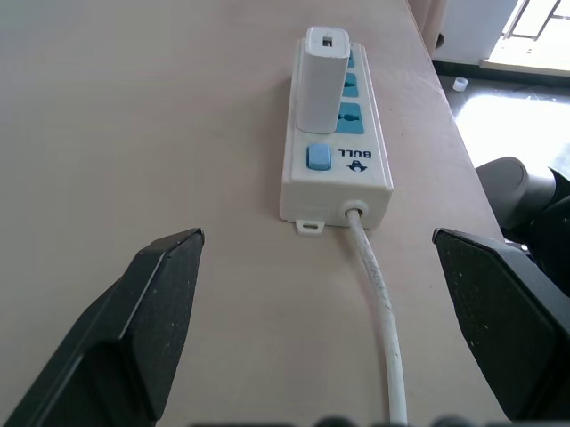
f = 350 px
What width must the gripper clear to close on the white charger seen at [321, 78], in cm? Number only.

2.3

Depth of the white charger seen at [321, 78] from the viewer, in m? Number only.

0.175

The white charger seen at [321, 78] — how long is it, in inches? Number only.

2.2

